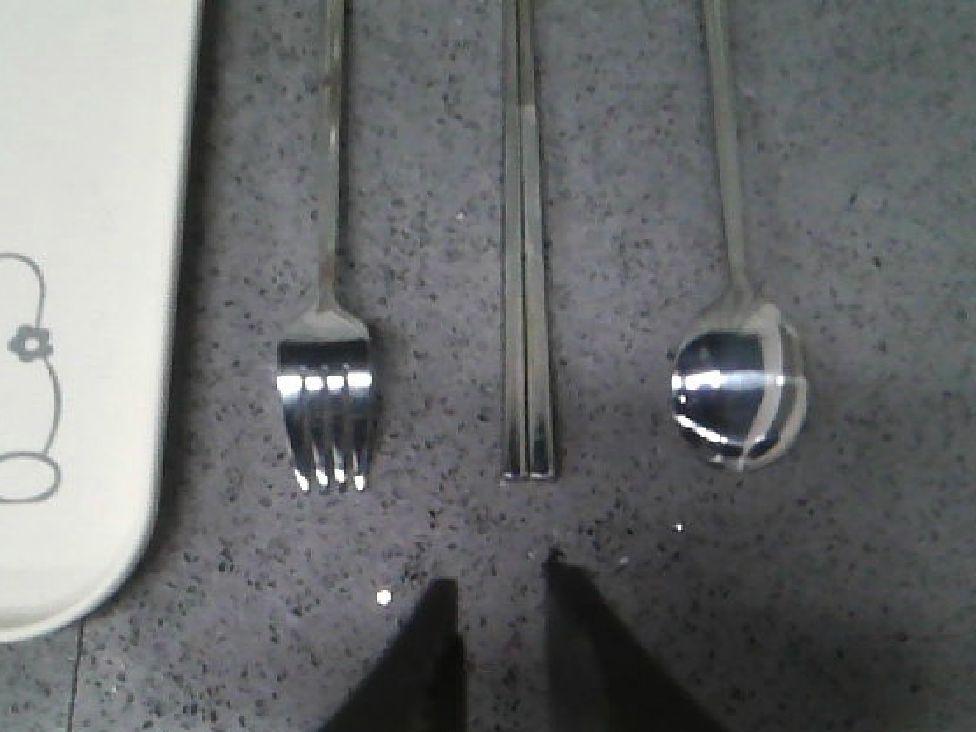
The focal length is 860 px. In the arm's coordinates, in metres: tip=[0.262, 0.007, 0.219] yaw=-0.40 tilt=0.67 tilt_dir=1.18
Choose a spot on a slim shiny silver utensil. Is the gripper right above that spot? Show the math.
Slim shiny silver utensil: pixel (529, 416)
Where the gripper would land: (515, 657)
Offset right in the picture ≈ 0.005 m
Offset up in the picture ≈ 0.063 m
Picture right, in the arm's axes = (cos(yaw), sin(yaw)) = (cos(-0.40), sin(-0.40)) = (0.921, -0.389)
Picture up, in the arm's axes = (-sin(yaw), cos(yaw)) = (0.389, 0.921)
Move = offset right × picture right + offset up × picture up = 0.005 × (0.921, -0.389) + 0.063 × (0.389, 0.921) = (0.029, 0.056) m
New position = tip + move = (0.262, 0.007) + (0.029, 0.056) = (0.291, 0.063) m
Distance to move = √(0.029² + 0.056²) = 0.063 m
Lined up (within 0.02 m)? 0.063 ≥ 0.02, so no
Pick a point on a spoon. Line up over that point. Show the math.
Spoon: pixel (739, 387)
Where the gripper would land: (515, 657)
Offset right in the picture ≈ 0.062 m
Offset up in the picture ≈ 0.069 m
Picture right, in the arm's axes = (cos(yaw), sin(yaw)) = (cos(-0.40), sin(-0.40)) = (0.921, -0.389)
Picture up, in the arm's axes = (-sin(yaw), cos(yaw)) = (0.389, 0.921)
Move = offset right × picture right + offset up × picture up = 0.062 × (0.921, -0.389) + 0.069 × (0.389, 0.921) = (0.084, 0.039) m
New position = tip + move = (0.262, 0.007) + (0.084, 0.039) = (0.346, 0.046) m
Distance to move = √(0.084² + 0.039²) = 0.093 m
Lined up before moving (within 0.02 m)? 0.093 ≥ 0.02, so no
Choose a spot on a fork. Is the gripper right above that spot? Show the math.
Fork: pixel (327, 346)
Where the gripper would land: (515, 657)
Offset right in the picture ≈ -0.047 m
Offset up in the picture ≈ 0.078 m
Picture right, in the arm's axes = (cos(yaw), sin(yaw)) = (cos(-0.40), sin(-0.40)) = (0.921, -0.389)
Picture up, in the arm's axes = (-sin(yaw), cos(yaw)) = (0.389, 0.921)
Move = offset right × picture right + offset up × picture up = -0.047 × (0.921, -0.389) + 0.078 × (0.389, 0.921) = (-0.013, 0.090) m
New position = tip + move = (0.262, 0.007) + (-0.013, 0.090) = (0.249, 0.097) m
Distance to move = √((-0.013)² + 0.090²) = 0.091 m
Lined up (within 0.02 m)? 0.091 ≥ 0.02, so no
